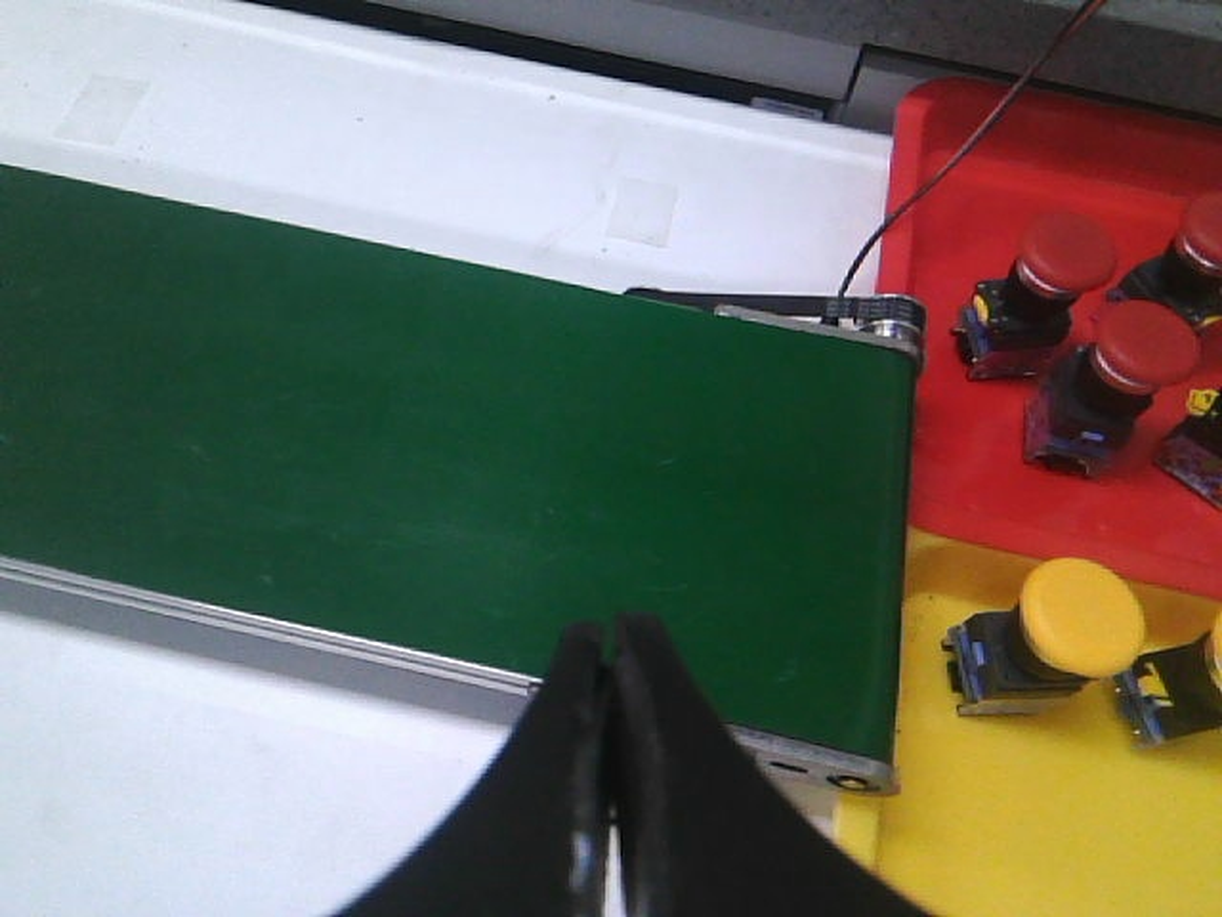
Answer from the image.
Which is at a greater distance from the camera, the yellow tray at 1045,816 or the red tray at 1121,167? red tray
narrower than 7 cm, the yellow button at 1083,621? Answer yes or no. Yes.
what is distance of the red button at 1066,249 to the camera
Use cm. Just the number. 36.5
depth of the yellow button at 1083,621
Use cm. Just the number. 29.3
